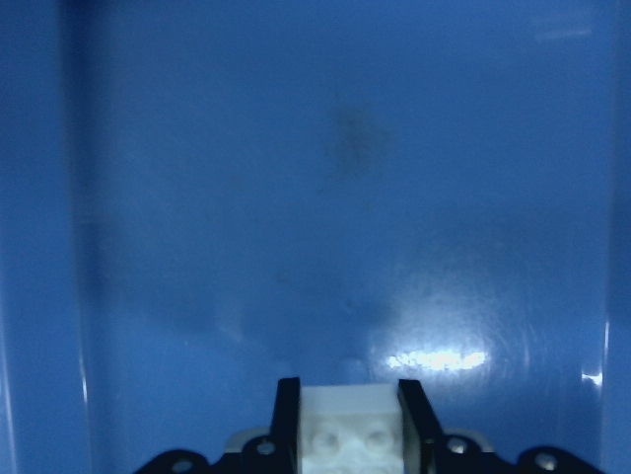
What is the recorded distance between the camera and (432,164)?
0.601 feet

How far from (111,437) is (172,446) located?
25 millimetres

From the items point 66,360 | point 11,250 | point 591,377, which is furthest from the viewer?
point 591,377

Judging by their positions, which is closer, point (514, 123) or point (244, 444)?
point (244, 444)

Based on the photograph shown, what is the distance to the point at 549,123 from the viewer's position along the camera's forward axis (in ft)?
0.603

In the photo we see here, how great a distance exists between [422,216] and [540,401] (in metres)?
0.096

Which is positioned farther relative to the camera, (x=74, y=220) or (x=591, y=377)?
(x=591, y=377)

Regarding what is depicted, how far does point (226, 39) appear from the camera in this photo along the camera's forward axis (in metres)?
0.175

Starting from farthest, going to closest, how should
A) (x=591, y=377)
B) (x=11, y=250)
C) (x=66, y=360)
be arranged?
(x=591, y=377)
(x=66, y=360)
(x=11, y=250)

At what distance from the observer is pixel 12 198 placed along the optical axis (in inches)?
5.96

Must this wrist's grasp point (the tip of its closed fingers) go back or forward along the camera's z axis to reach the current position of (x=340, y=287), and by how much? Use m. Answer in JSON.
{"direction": "forward", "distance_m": 0.025}

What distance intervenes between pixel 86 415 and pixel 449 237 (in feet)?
0.534

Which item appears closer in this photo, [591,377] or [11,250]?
[11,250]

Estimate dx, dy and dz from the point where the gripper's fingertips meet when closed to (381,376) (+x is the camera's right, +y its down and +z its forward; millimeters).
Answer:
(14, 0, 29)

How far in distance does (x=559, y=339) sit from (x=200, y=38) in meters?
0.190

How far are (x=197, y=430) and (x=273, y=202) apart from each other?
9.9cm

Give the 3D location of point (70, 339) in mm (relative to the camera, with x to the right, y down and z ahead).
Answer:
(-96, 39, 175)

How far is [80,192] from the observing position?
176 mm

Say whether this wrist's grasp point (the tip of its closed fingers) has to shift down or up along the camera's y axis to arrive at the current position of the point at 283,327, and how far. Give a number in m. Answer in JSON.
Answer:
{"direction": "up", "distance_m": 0.021}

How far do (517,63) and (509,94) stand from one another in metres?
0.012

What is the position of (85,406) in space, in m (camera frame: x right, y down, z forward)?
(-0.094, 0.068, 0.182)

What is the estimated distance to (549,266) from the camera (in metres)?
0.190

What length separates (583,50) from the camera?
0.182 meters

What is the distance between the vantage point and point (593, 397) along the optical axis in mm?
197

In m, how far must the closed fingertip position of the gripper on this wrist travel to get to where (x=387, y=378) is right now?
0.034

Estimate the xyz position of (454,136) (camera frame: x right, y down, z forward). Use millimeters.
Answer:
(54, -40, 183)

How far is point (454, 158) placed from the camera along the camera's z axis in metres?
0.183
